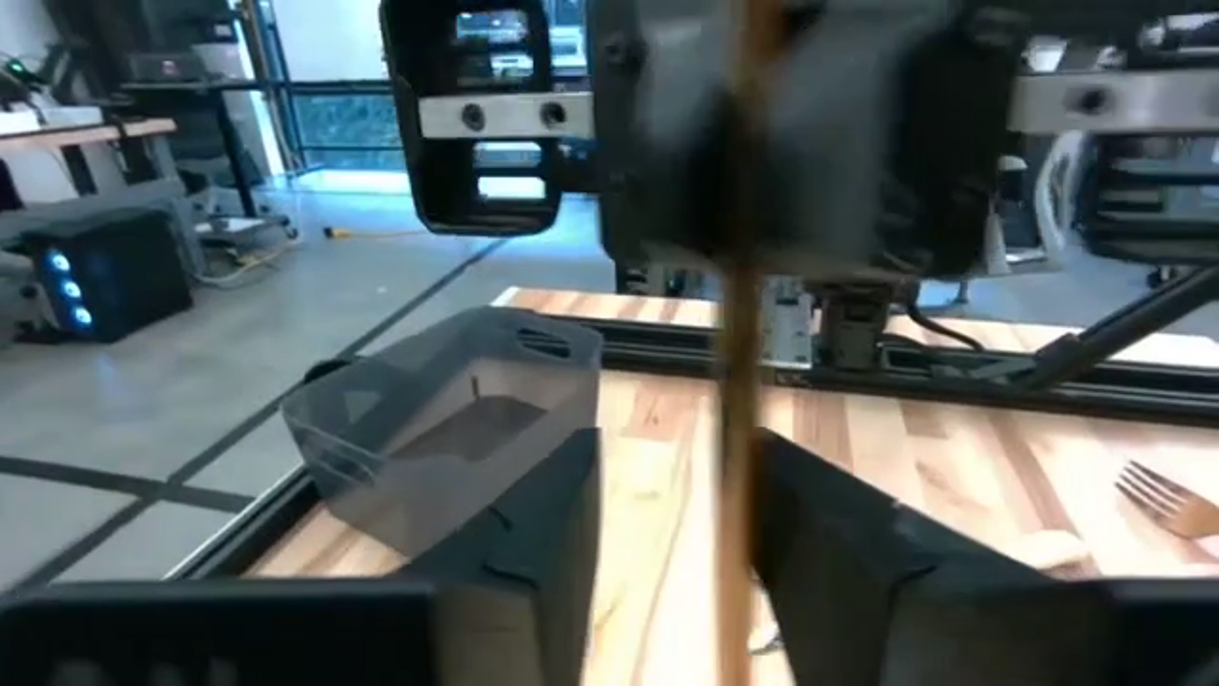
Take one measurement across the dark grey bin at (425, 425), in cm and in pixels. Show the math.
True size ≈ 20.6 cm
Opposite edges: (319, 488), (599, 359)
Apparent size = √((599 - 319)² + (488 - 359)²) = 308 px
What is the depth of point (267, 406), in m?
2.139
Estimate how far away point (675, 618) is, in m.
0.331
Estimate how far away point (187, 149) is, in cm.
342.5
